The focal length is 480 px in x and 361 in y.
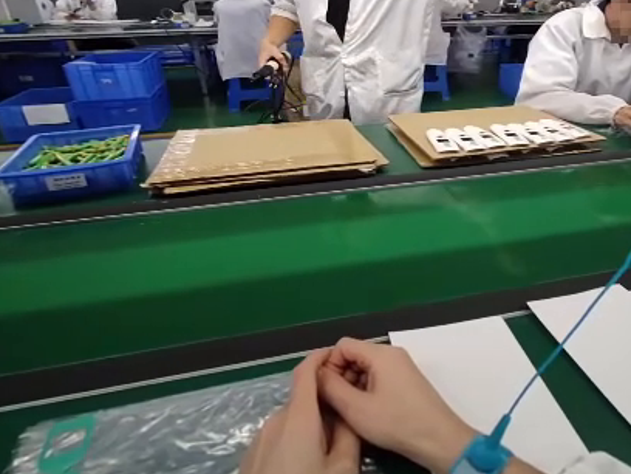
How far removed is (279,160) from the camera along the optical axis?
89.9 cm

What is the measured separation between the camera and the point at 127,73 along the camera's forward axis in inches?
123.24

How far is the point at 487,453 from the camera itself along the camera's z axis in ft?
1.136

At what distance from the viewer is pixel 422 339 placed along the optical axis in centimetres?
77.3

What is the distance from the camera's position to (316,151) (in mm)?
921

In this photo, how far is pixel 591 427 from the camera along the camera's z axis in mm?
412

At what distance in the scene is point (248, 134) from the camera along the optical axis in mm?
1009

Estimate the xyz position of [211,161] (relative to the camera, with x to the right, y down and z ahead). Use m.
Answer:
(-0.187, -0.177, 0.897)

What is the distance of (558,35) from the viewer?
3.367 ft

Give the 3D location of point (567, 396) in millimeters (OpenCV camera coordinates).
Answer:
(205, 167, 434)

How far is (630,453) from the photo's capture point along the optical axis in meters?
0.395
